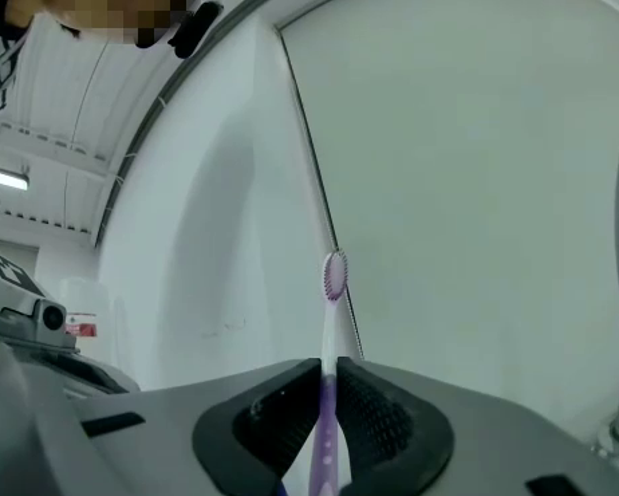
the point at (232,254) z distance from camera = 26.2 cm
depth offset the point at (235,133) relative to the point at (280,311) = 13.0 cm
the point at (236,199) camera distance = 28.7 cm
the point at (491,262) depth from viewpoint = 21.0 cm
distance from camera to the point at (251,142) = 30.5 cm
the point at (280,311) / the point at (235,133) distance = 33.7 cm
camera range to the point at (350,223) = 34.1 cm
